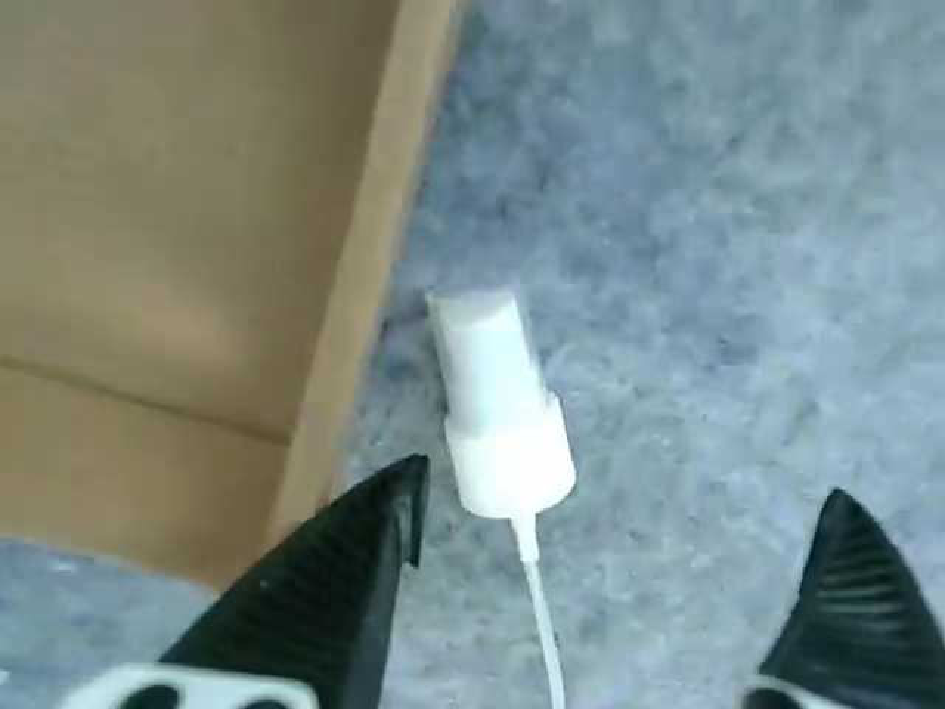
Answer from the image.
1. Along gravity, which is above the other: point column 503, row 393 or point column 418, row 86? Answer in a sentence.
Point column 418, row 86 is higher.
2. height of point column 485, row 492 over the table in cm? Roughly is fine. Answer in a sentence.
Its height is 2 centimeters.
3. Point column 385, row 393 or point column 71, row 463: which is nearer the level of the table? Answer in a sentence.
It's point column 385, row 393.
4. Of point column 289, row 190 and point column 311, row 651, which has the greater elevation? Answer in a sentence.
It's point column 311, row 651.
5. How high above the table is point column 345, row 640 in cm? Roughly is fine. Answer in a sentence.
Its height is 6 centimeters.
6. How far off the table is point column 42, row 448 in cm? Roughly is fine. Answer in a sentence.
Its height is 2 centimeters.
